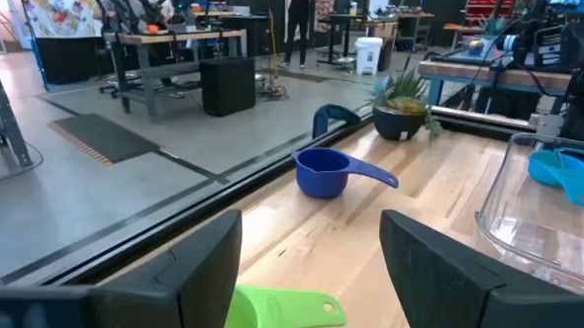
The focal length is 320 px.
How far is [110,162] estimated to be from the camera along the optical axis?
2556 mm

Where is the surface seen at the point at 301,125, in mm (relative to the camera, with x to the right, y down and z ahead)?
(101, -415, 3523)

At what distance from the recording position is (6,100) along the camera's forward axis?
90.80 inches

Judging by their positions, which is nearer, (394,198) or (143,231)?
(143,231)

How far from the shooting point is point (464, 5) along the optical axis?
610.8 centimetres

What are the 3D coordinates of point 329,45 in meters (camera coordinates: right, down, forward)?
(0.747, -2.390, 6.532)

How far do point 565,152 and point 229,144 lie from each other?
2607 mm

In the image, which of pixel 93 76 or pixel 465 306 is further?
pixel 93 76

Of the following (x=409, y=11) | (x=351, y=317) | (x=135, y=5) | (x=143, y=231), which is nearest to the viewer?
(x=351, y=317)

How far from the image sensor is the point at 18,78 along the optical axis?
4973 millimetres

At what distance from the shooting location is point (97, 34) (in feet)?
16.10

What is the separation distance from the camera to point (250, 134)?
3.22 m

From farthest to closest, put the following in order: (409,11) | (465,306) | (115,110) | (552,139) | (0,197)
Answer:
(409,11) → (115,110) → (0,197) → (552,139) → (465,306)

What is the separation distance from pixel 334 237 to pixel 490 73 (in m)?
1.52

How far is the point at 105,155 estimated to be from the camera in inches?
105.18

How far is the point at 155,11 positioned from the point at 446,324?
4046 millimetres

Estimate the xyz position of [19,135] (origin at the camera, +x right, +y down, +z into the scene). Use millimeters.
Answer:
(-2131, -220, 2443)

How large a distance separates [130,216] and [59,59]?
4.10 meters

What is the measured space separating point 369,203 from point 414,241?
0.35 metres

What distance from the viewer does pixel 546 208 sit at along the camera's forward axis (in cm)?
42.1

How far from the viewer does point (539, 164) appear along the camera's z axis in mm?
479

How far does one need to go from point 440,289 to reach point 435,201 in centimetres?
39.6

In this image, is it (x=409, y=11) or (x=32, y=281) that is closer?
(x=32, y=281)
